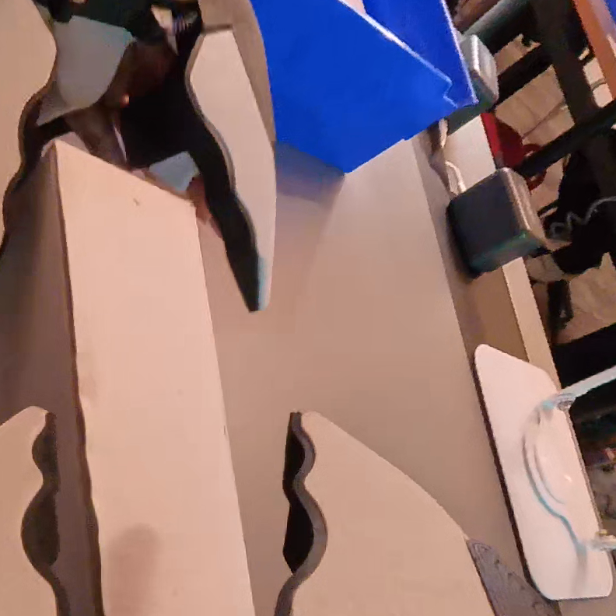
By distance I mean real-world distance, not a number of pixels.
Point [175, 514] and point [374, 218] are 44.7 cm apart.
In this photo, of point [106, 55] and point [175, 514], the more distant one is point [106, 55].
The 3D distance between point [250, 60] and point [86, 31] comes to 5.7 cm.
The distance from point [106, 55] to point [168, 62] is 2.2 cm.
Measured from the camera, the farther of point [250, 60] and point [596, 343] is point [596, 343].
